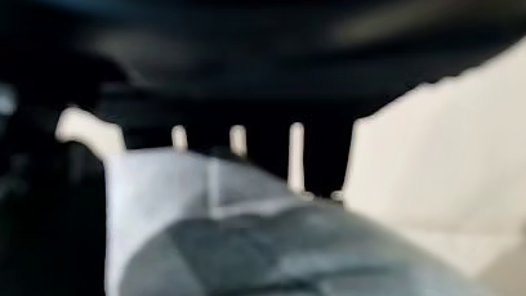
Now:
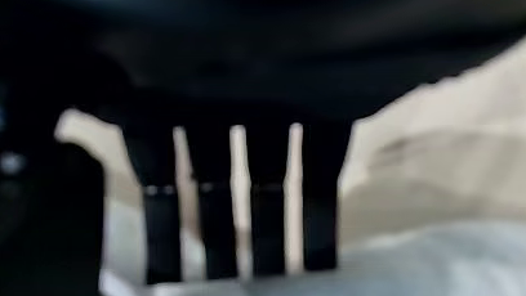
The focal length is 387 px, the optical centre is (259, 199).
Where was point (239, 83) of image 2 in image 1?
on the gripper
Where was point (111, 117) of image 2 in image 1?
on the gripper
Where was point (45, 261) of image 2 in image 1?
on the gripper
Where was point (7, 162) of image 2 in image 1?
on the gripper
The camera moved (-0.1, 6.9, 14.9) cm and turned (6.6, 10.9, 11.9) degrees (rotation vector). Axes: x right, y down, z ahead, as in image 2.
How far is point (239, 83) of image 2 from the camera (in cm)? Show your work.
In image 1: it moves with the camera, so can't triangulate
Depth by eye ≈ 6.2 cm
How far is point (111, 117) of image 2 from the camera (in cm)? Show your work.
In image 1: it moves with the camera, so can't triangulate
Depth by eye ≈ 8.2 cm
